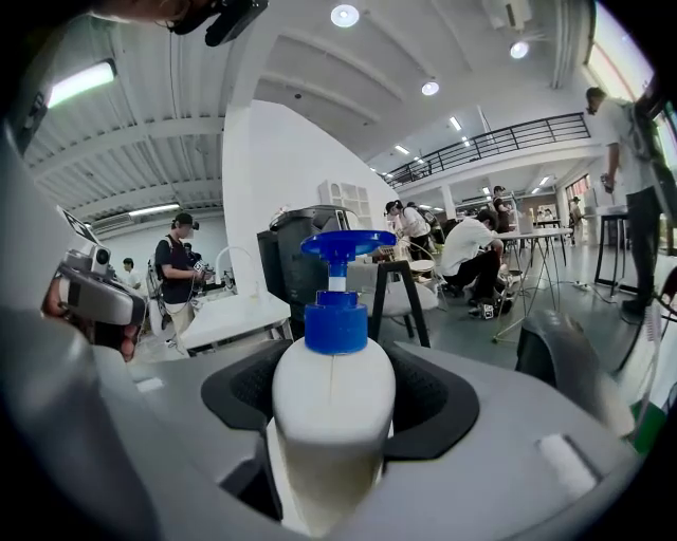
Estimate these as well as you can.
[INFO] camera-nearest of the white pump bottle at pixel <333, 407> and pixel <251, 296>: the white pump bottle at pixel <333, 407>
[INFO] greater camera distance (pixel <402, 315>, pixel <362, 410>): pixel <402, 315>
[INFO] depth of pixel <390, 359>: 7.8 cm
